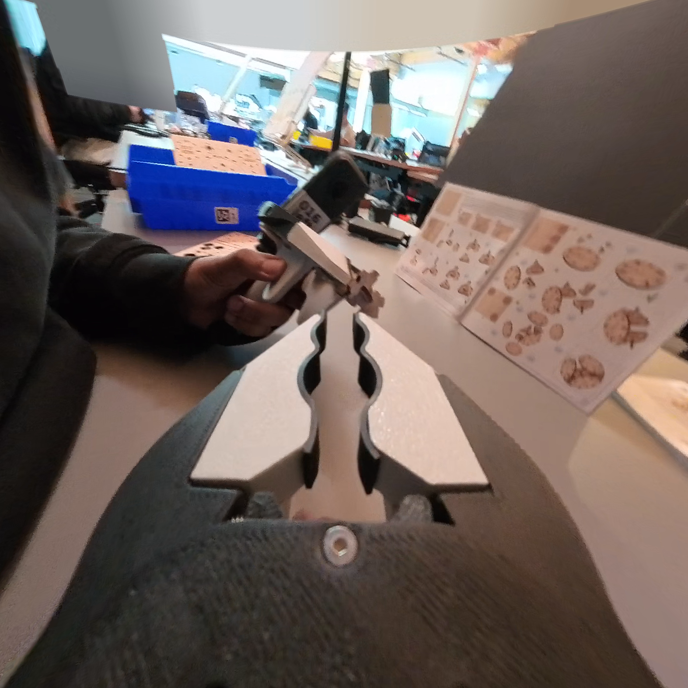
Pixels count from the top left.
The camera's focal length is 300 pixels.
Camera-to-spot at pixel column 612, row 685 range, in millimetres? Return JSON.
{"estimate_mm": 38}

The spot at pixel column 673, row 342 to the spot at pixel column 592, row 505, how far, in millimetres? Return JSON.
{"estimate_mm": 2014}

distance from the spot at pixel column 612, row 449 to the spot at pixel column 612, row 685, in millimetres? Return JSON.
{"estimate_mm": 322}

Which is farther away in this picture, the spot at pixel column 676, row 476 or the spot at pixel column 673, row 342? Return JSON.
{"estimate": "spot at pixel column 673, row 342"}

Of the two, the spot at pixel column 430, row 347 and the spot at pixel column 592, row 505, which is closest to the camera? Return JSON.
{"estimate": "spot at pixel column 592, row 505"}

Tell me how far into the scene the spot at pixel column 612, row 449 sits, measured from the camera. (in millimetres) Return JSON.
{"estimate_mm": 274}

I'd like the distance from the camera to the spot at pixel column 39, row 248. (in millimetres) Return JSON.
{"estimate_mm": 192}

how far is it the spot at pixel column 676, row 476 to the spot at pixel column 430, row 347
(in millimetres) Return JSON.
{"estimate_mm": 236}

